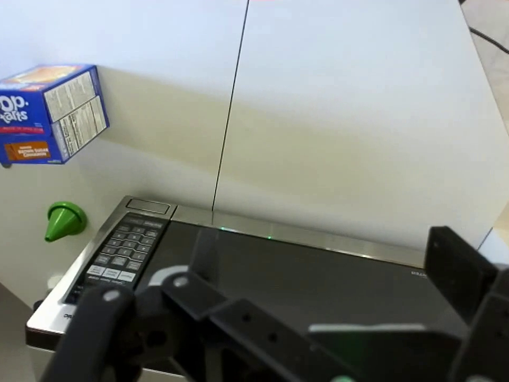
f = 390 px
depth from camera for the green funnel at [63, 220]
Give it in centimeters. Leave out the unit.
71.6
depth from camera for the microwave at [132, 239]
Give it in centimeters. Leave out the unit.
57.4
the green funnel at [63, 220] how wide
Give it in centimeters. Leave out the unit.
6.6
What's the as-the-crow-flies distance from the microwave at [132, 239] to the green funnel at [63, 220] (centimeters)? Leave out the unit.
22.3
